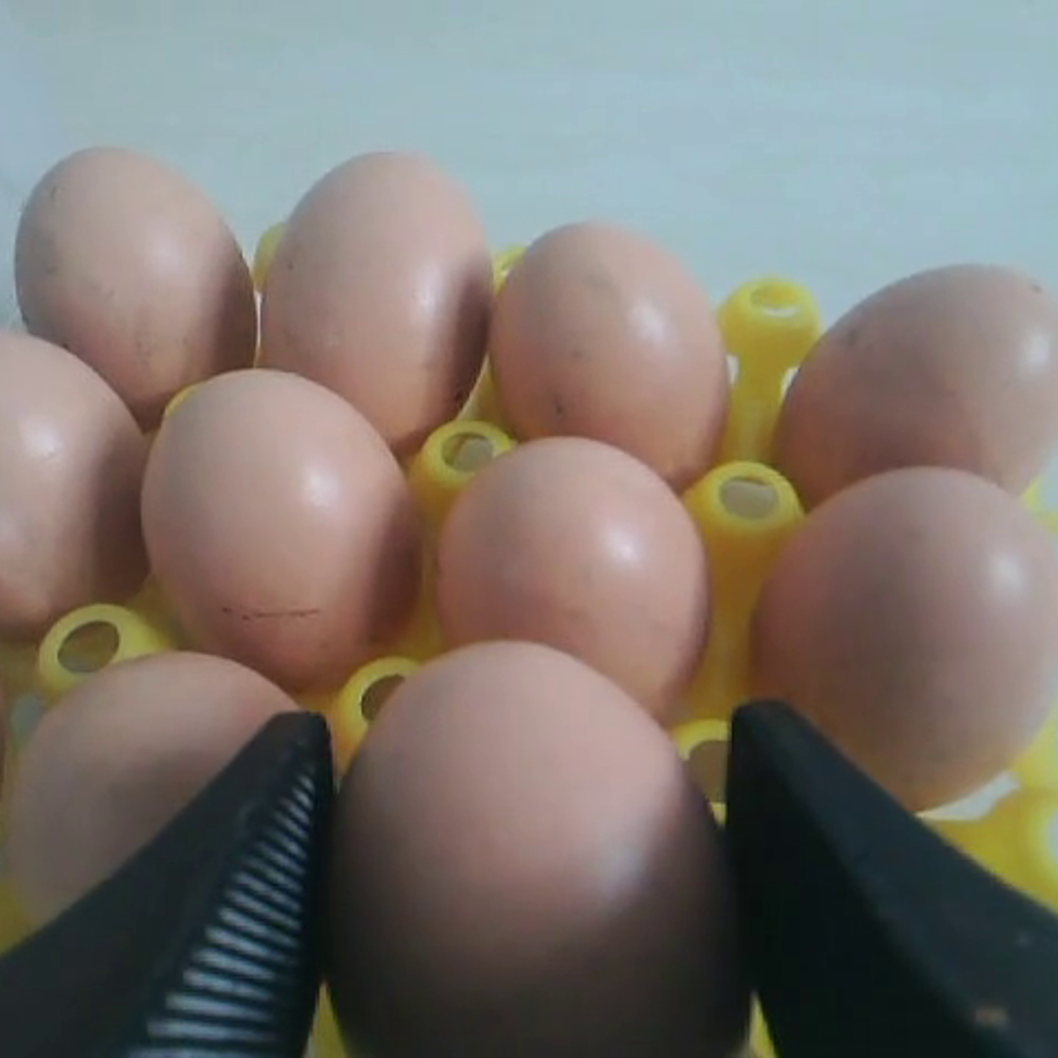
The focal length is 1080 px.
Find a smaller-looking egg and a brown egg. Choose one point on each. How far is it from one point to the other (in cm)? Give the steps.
Smaller-looking egg: pixel (602, 342), depth ≈ 17.5 cm
Brown egg: pixel (530, 893), depth ≈ 8.9 cm
Offset in the image plane ≈ 5.8 cm
Depth offset = 17.5 - 8.9 = 8.6 cm
Distance = sqrt(offset in the image plane^2 + depth offset^2) = sqrt(5.8^2 + 8.6^2) = 10.4 cm
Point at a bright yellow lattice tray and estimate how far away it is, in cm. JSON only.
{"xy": [746, 508], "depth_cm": 18.1}
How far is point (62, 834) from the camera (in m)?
0.132
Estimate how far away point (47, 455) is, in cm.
17.0
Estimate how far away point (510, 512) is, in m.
0.153
